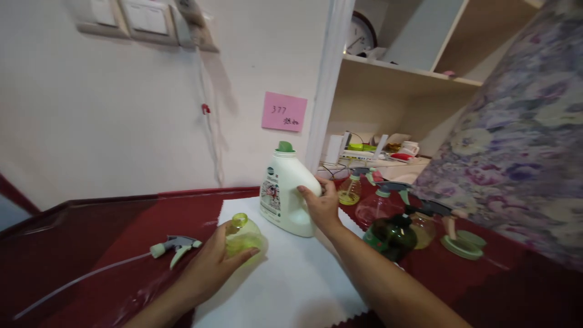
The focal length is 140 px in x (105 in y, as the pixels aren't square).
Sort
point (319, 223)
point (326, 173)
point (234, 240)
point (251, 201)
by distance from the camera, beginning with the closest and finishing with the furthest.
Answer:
point (319, 223)
point (234, 240)
point (251, 201)
point (326, 173)

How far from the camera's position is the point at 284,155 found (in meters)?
0.332

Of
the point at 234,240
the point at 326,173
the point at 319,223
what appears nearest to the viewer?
the point at 319,223

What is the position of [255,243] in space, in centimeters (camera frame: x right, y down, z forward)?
(-6.9, 23.2, 31.5)

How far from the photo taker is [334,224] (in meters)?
0.266

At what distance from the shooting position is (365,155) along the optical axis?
2.637 ft

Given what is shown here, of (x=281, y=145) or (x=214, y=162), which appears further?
(x=214, y=162)

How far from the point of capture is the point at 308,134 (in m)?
0.524

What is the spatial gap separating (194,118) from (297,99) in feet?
1.070

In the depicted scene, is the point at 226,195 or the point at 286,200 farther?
the point at 226,195

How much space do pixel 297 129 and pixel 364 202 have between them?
1.234 feet

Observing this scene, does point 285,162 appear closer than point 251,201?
Yes

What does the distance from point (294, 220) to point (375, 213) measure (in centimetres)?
25.1

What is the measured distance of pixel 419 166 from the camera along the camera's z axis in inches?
32.45

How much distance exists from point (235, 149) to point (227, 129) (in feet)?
0.287

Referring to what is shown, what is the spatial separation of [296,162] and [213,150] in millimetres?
306

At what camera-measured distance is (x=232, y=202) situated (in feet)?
1.601

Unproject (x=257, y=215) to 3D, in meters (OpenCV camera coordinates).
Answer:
(-0.086, 0.204, 0.425)

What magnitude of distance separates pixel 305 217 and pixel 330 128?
97.3 centimetres

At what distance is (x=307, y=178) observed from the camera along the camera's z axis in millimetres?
322

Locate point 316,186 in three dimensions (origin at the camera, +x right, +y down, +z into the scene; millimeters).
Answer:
(66, 67, 319)

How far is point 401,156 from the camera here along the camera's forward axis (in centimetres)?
83.2

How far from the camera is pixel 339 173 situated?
66.3 centimetres
